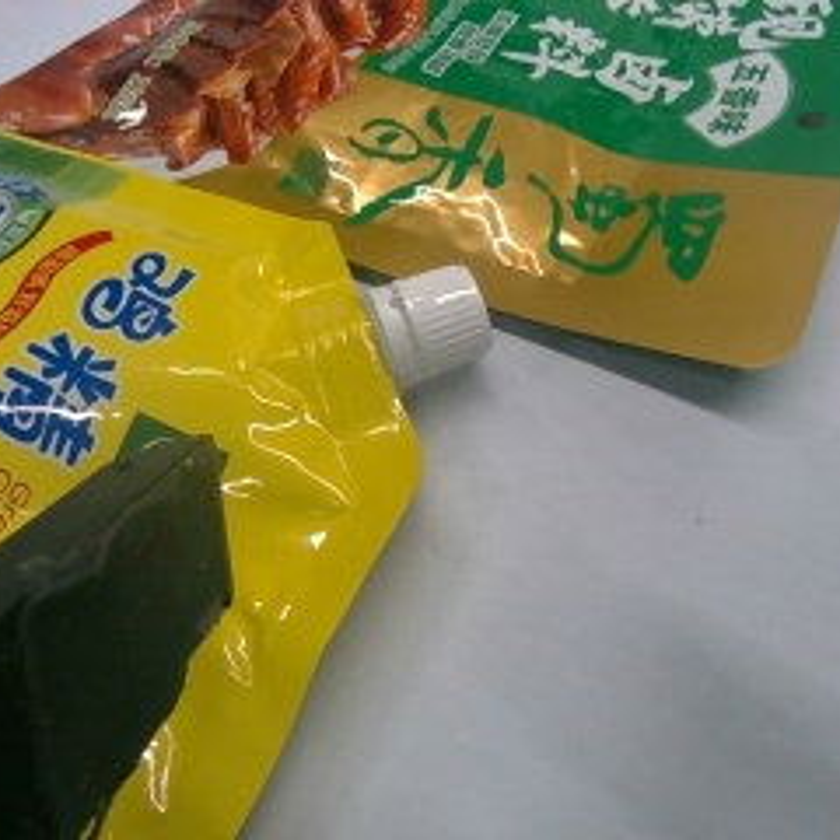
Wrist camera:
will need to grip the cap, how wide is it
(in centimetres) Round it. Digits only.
2
